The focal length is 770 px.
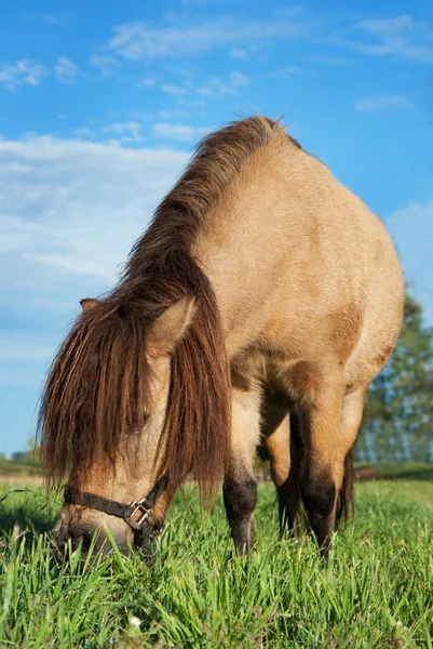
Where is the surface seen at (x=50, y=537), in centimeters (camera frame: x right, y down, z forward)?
(-79, 101, 365)

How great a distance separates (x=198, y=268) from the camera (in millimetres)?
4062

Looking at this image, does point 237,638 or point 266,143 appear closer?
point 237,638

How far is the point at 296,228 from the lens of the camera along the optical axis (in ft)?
16.4

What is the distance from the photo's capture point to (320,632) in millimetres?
2732

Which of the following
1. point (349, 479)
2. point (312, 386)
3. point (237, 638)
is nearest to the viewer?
point (237, 638)

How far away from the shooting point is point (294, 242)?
194 inches

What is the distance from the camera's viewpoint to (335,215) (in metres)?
5.52

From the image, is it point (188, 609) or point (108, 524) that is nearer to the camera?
point (188, 609)

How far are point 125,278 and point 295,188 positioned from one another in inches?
62.1

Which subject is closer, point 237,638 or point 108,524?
point 237,638

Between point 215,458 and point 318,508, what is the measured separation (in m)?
1.57

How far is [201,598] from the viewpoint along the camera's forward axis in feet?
9.22

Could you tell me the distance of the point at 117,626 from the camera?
279 centimetres

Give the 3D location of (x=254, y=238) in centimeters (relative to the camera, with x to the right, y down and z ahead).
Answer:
(23, -52, 464)

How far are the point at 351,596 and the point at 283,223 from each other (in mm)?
2537

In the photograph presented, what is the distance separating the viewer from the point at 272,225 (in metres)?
4.81

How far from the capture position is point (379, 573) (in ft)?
12.2

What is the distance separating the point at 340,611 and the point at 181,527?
1.60 m

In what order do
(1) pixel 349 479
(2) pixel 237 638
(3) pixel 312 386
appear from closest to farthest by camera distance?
(2) pixel 237 638 → (3) pixel 312 386 → (1) pixel 349 479

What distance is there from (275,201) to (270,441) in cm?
225

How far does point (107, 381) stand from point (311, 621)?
1.38 metres

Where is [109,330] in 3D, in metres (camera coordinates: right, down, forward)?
(-0.51, 0.03, 3.67)
